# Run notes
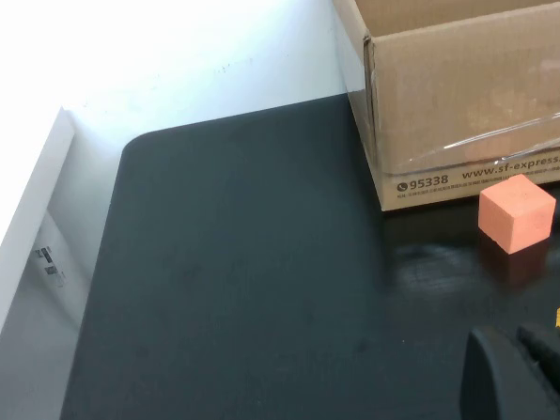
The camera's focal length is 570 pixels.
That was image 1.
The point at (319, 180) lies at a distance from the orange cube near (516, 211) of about 7 inches.
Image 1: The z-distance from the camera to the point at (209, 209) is 21 inches.
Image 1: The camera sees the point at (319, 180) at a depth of 21 inches.
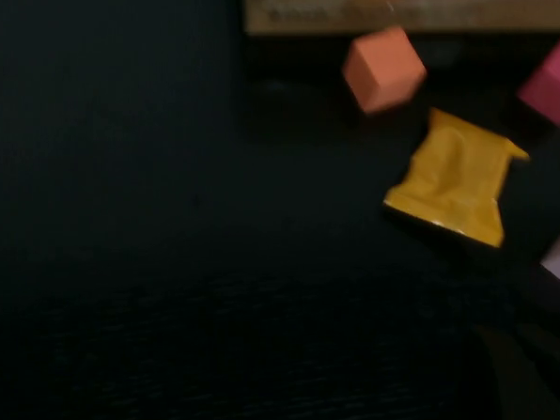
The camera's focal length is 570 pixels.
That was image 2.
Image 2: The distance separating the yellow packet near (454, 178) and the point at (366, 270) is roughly 3 inches.
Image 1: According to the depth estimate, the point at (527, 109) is 16 inches from the camera.
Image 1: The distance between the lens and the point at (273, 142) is 23 inches.
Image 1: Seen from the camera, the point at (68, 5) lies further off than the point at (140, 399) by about 8 inches.
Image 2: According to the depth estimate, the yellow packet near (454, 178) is 14 inches from the camera.
